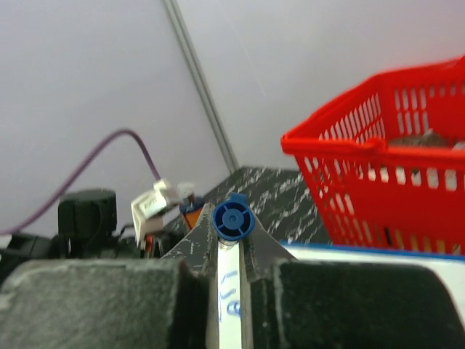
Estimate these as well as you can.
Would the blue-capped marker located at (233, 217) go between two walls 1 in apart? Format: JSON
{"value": true}
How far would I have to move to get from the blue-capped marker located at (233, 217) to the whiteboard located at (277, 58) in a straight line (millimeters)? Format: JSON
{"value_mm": 677}
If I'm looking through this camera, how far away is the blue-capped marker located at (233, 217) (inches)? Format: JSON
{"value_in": 3.8}
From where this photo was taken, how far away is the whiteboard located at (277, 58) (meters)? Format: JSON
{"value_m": 0.692}
